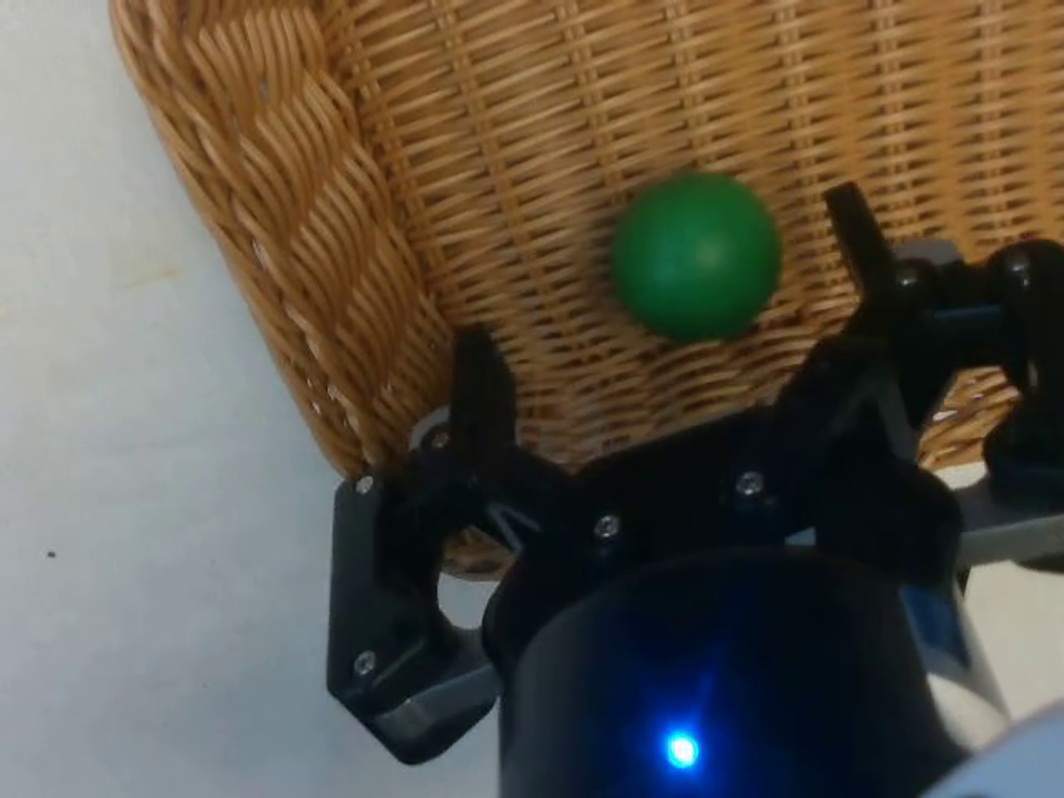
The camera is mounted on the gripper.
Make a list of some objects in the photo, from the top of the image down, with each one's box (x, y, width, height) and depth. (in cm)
brown wicker basket: [111, 0, 953, 474], 26.7 cm
green ball: [612, 173, 169, 169], 25.0 cm

